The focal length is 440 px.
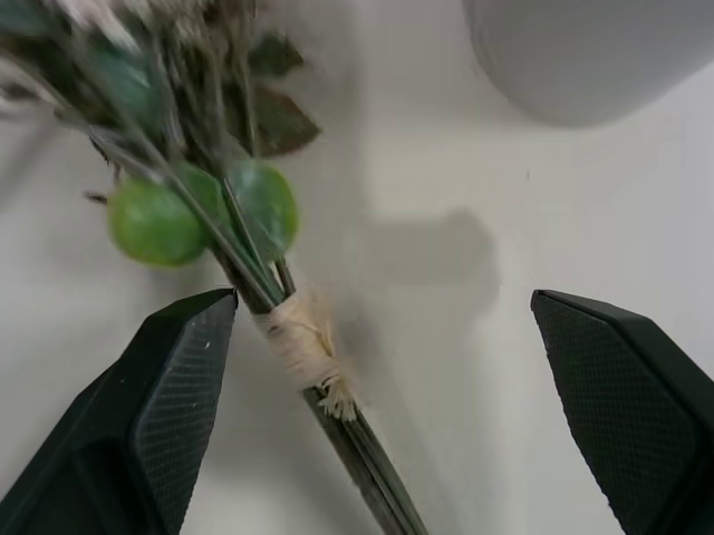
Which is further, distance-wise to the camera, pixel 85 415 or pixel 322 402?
pixel 322 402

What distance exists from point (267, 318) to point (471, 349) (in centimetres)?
6.8

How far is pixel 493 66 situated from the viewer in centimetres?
15.9

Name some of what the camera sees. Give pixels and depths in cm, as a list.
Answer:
- stem (300,344): 11.8 cm

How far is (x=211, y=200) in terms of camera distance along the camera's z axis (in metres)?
0.11

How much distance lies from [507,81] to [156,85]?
0.387 ft

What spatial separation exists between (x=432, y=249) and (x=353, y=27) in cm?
8.8

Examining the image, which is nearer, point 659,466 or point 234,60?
point 659,466

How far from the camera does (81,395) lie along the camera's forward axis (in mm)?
61

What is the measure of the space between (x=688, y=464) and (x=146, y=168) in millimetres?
120

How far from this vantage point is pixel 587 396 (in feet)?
0.27

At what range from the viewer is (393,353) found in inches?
5.69

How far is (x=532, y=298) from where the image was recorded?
0.11 m

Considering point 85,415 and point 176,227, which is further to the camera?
point 176,227

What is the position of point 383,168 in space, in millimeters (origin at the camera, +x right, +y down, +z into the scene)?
(9, -35, 154)

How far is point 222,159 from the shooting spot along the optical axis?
114 millimetres

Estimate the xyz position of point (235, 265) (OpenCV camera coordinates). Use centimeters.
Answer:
(-3.1, -0.1, 11.2)

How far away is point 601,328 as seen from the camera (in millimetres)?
77
